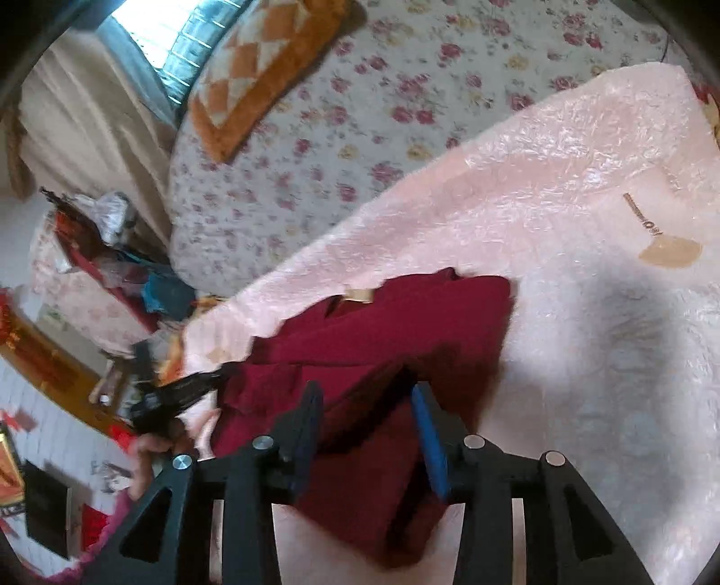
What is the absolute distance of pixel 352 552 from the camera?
0.498ft

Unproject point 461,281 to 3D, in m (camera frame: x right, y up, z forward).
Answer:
(0.080, 0.029, 0.213)

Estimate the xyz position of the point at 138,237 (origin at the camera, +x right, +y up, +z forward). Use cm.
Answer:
(-109.9, 39.5, 98.9)

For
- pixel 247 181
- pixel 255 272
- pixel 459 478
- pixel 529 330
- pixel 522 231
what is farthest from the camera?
pixel 255 272

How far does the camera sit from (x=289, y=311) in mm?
487

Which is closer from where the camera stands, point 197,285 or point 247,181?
point 247,181

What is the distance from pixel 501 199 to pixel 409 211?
0.339 feet

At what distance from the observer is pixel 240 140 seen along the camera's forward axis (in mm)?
385

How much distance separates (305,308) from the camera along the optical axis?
0.454 metres

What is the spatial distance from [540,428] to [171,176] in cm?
85.5

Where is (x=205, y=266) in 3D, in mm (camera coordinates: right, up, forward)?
(-441, 144, 683)

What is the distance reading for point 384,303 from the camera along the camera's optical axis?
0.266m

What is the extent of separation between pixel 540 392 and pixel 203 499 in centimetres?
17.6

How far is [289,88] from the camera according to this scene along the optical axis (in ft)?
0.984

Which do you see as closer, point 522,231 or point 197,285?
point 522,231

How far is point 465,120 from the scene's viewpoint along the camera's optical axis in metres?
0.233

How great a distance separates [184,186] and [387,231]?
0.563 meters

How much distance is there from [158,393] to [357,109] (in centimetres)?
43.3

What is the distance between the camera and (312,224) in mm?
410

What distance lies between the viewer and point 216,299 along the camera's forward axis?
2.267 ft

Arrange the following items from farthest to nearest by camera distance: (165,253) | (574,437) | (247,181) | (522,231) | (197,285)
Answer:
(165,253)
(197,285)
(247,181)
(522,231)
(574,437)

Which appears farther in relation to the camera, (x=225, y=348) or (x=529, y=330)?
(x=225, y=348)

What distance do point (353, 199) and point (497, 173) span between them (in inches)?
7.78
